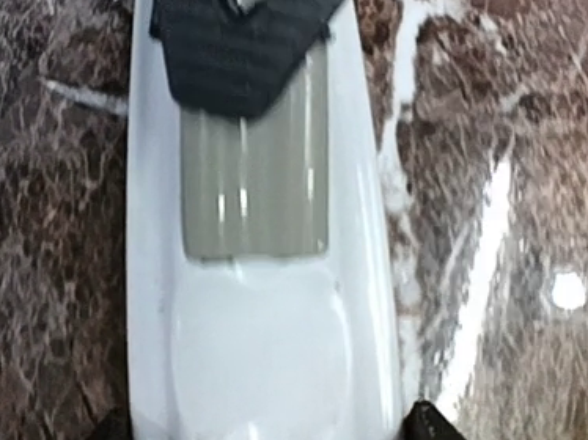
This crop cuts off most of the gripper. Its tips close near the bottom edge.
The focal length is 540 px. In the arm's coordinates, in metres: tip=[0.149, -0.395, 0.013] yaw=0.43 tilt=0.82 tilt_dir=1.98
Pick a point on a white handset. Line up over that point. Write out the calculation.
White handset: pixel (250, 396)
Where the gripper would land: (273, 432)
Offset right in the picture ≈ -0.004 m
Offset up in the picture ≈ 0.008 m
Picture right, in the arm's axes = (cos(yaw), sin(yaw)) = (cos(0.43), sin(0.43)) = (0.909, 0.417)
Picture up, in the arm's axes = (-sin(yaw), cos(yaw)) = (-0.417, 0.909)
Move = offset right × picture right + offset up × picture up = -0.004 × (0.909, 0.417) + 0.008 × (-0.417, 0.909) = (-0.007, 0.006) m
New position = tip + move = (0.149, -0.395) + (-0.007, 0.006) = (0.142, -0.389) m
Distance to move = √((-0.007)² + 0.006²) = 0.009 m
Lined up before the move (within 0.02 m)? 0.009 < 0.02, so yes
